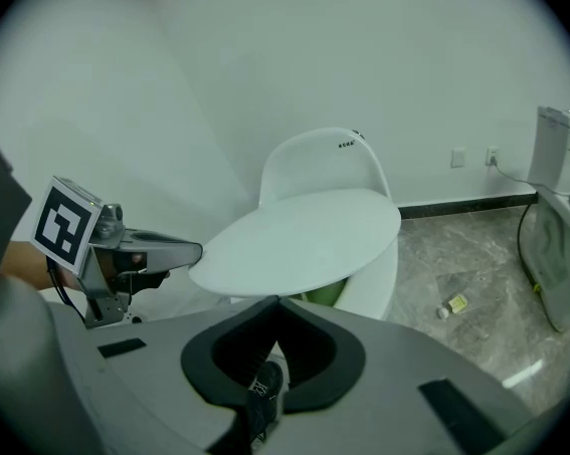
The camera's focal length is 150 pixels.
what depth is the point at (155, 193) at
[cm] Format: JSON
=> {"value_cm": 51.5}
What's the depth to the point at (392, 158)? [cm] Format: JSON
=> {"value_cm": 58.4}
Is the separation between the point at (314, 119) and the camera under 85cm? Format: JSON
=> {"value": true}
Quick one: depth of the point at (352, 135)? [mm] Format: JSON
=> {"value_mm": 368}
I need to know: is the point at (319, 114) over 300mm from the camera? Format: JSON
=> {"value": true}
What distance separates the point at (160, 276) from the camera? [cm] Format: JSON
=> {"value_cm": 15.6}
